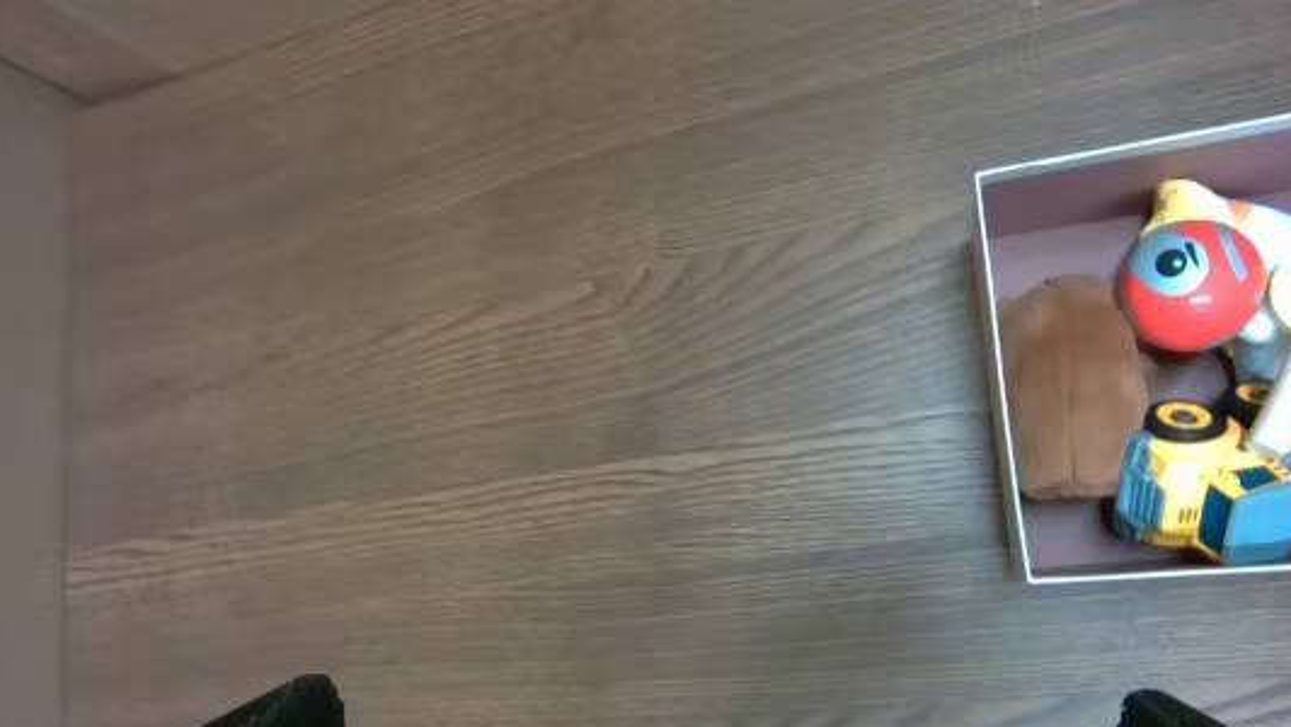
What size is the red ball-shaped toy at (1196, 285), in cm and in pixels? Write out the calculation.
Actual size: about 5.8 cm
Edges: (1125, 285), (1265, 285)
Size in pixels = 1265 - 1125 = 140 px
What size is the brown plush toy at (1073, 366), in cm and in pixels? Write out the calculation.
Actual size: about 10.4 cm
Edges: (1061, 276), (1091, 495)
Size in pixels = sqrt((1091 - 1061)^2 + (495 - 276)^2) = 221 px
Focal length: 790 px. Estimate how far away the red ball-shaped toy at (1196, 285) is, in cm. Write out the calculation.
Distance from the camera = focal length * actual size / size in pixels = 790 * 5.8 / 140 = 32.7 cm
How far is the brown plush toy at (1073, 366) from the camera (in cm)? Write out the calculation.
Distance from the camera = focal length * actual size / size in pixels = 790 * 10.4 / 221 = 37.2 cm
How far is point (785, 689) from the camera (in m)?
0.453
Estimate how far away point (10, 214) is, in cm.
61.4
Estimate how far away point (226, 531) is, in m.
0.572
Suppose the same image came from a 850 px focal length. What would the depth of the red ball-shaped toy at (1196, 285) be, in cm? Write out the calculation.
Distance from the camera = focal length * actual size / size in pixels = 850 * 5.8 / 140 = 35.2 cm
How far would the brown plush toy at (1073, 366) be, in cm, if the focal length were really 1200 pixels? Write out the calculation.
Distance from the camera = focal length * actual size / size in pixels = 1200 * 10.4 / 221 = 56.5 cm
